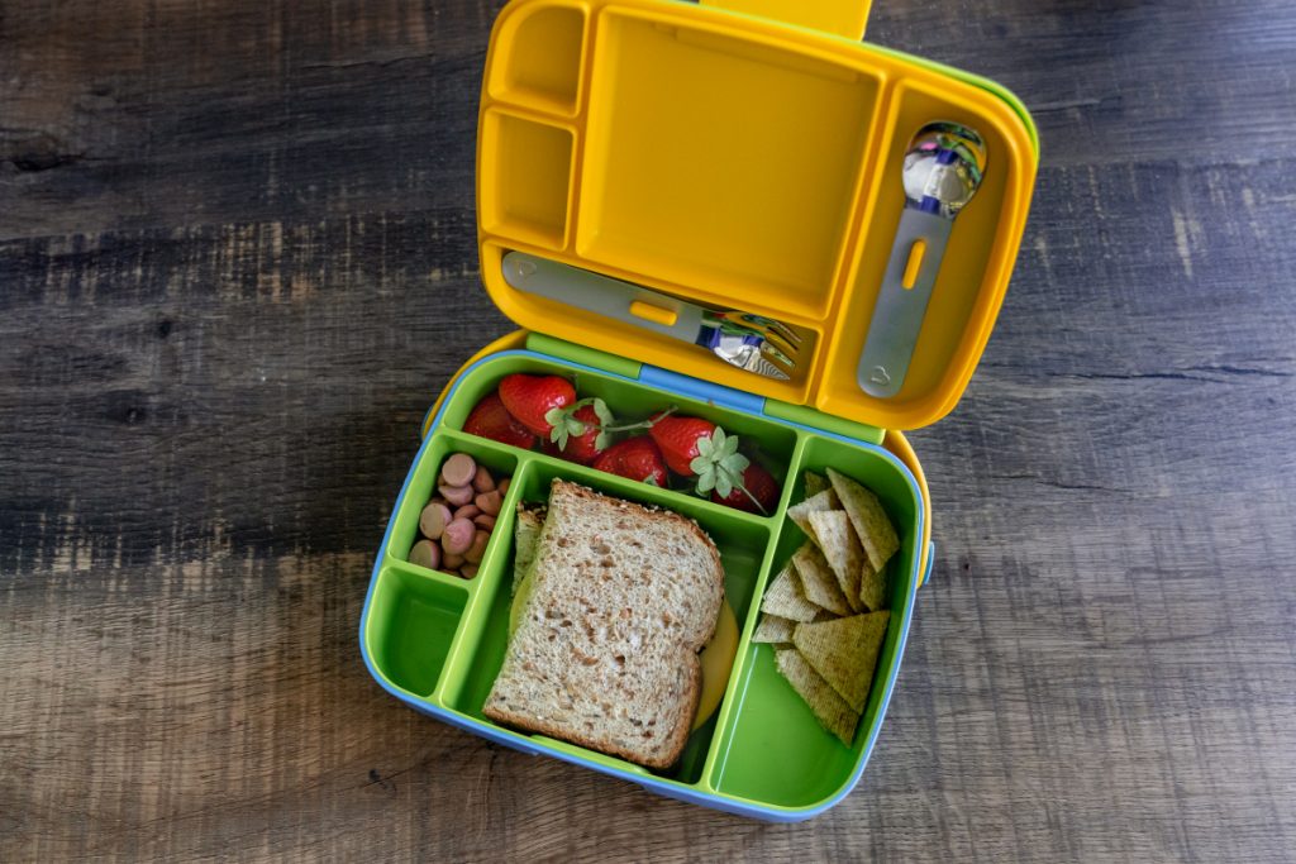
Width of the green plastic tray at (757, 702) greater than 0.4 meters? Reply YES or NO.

NO

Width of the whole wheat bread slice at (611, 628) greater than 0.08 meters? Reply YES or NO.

YES

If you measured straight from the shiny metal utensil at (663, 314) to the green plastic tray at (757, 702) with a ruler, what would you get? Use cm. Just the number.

18.4

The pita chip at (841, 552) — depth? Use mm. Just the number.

772

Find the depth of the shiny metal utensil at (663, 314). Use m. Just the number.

0.734

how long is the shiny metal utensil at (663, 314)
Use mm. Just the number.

136

